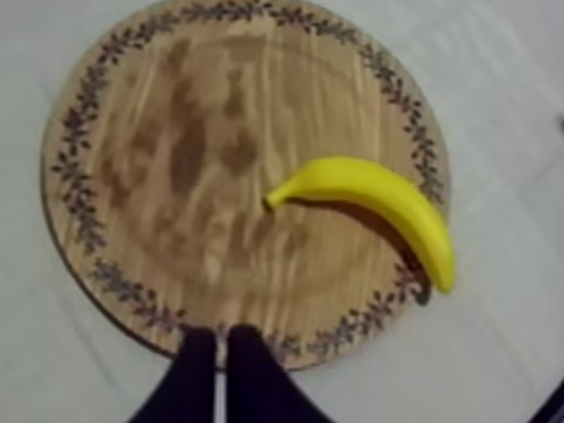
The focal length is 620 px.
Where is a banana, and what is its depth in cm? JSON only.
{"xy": [335, 178], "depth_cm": 40.7}
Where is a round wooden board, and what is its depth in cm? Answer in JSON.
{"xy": [235, 84], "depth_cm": 44.4}
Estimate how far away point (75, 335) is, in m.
0.393
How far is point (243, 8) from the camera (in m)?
0.462
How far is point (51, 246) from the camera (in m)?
0.412
